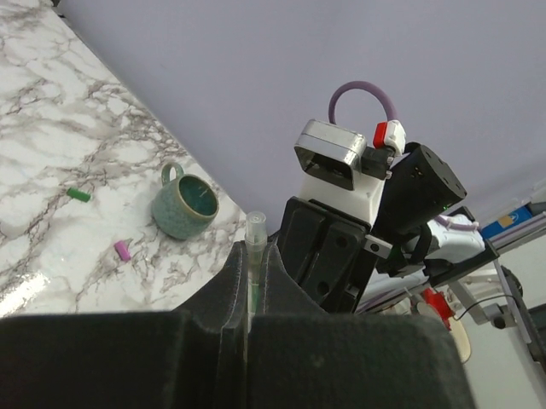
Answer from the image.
If I add a logo on one half, which half makes it overlap the glazed teal ceramic mug, left or right?
1) left 2) right
1
If the goal is to get the glazed teal ceramic mug nearer the photo's vertical midline, should I tap its right or left side?
1) left 2) right
1
